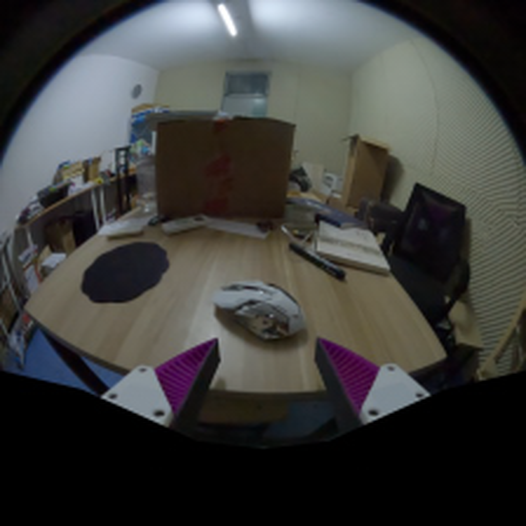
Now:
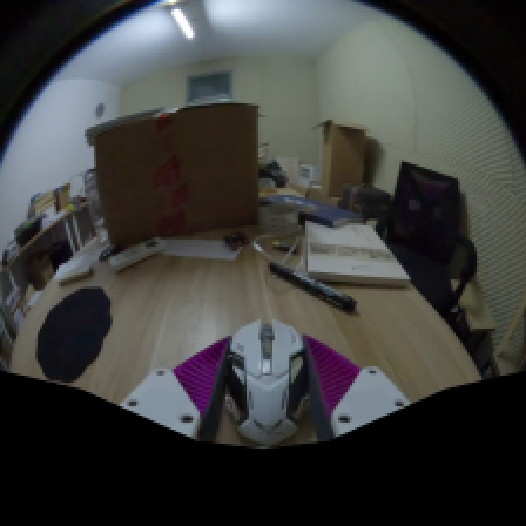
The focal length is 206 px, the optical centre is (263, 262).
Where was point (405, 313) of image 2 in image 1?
[381, 289]
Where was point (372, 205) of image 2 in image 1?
[383, 219]
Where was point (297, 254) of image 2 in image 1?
[309, 241]
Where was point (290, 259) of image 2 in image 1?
[304, 243]
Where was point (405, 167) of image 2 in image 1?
[417, 189]
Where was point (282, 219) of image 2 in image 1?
[302, 216]
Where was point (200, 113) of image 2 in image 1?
[250, 124]
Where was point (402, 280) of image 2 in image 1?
[384, 269]
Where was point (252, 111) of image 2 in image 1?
[290, 129]
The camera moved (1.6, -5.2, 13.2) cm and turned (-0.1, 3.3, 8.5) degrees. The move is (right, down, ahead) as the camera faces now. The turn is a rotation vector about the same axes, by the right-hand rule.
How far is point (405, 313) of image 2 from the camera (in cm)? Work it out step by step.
Same point in image 1: (381, 289)
Lens distortion: too large to triangulate
Estimated depth ≈ 22.6 cm
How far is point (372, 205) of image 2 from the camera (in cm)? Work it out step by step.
Same point in image 1: (383, 219)
Lens distortion: too large to triangulate
Estimated depth ≈ 149.7 cm
